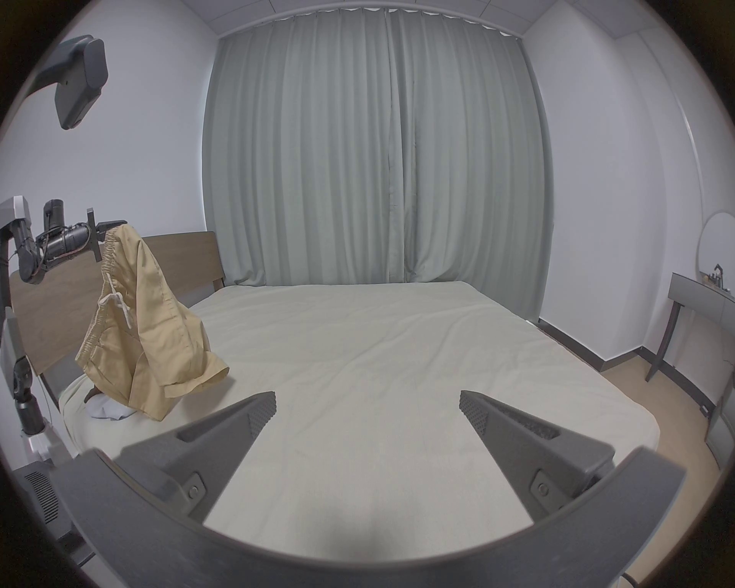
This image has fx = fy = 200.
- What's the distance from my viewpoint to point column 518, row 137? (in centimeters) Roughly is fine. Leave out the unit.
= 103
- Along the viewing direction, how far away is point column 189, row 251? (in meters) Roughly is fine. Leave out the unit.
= 1.08
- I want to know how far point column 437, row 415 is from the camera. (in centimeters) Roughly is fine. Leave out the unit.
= 37
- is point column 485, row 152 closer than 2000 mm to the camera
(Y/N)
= Y.
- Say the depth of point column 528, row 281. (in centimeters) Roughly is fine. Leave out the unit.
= 137
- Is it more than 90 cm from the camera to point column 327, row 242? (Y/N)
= Y.
